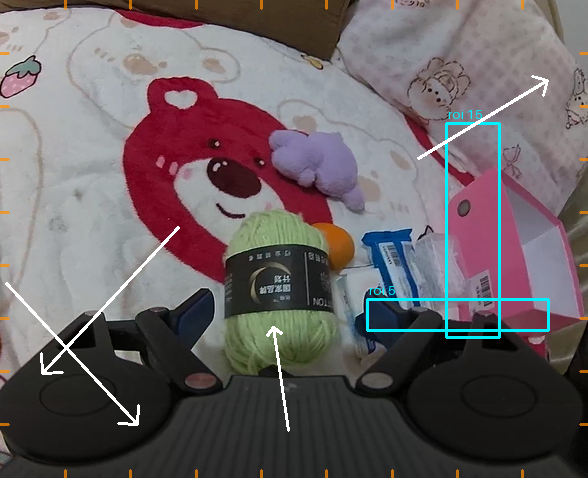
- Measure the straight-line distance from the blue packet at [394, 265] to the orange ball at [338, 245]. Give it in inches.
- 2.8 inches
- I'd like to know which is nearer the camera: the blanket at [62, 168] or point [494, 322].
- Point [494, 322]
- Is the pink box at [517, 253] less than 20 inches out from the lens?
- Yes
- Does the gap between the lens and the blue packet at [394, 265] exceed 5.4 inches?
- Yes
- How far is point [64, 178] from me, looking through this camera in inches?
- 7.5 inches
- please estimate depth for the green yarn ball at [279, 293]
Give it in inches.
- 7.0 inches
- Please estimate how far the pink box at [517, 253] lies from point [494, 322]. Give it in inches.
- 10.7 inches
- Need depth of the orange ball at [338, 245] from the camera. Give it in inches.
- 10.3 inches
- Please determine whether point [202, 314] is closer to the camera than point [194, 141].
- Yes
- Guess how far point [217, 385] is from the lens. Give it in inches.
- 2.4 inches
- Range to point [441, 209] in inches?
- 16.1 inches
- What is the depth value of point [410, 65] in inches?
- 15.8 inches
